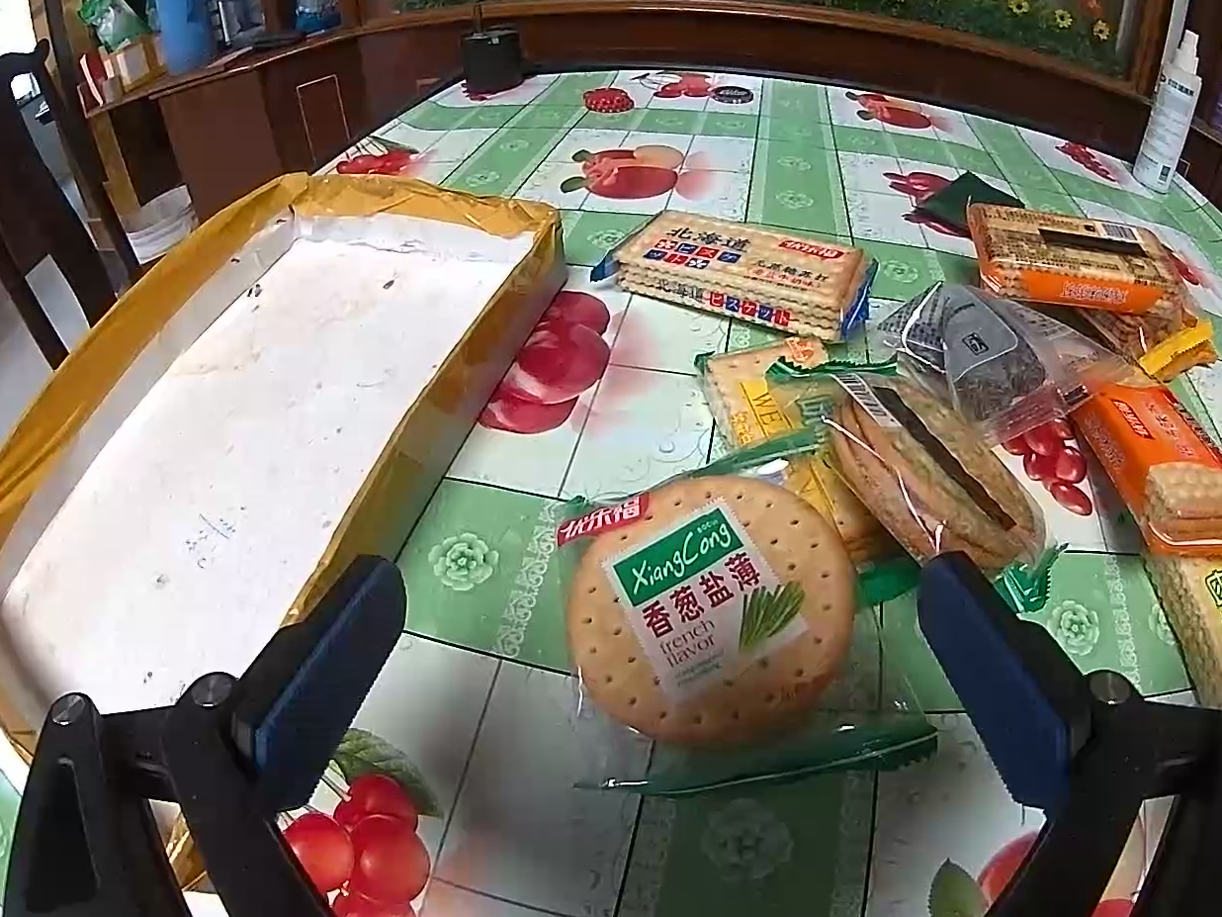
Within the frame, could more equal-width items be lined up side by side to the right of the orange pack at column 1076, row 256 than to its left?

No.

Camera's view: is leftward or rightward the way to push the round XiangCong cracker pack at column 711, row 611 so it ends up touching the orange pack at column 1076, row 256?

Rightward.

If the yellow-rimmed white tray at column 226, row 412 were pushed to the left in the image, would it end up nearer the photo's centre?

No.

